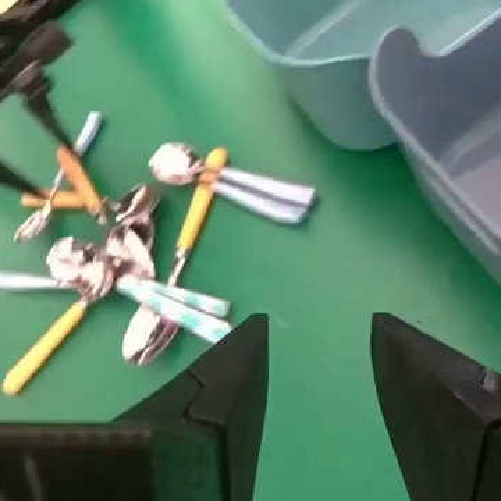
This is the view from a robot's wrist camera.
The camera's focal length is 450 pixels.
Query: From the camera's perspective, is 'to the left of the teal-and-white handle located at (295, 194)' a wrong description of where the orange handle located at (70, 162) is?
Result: no
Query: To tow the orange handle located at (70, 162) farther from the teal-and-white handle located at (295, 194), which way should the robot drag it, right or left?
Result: left
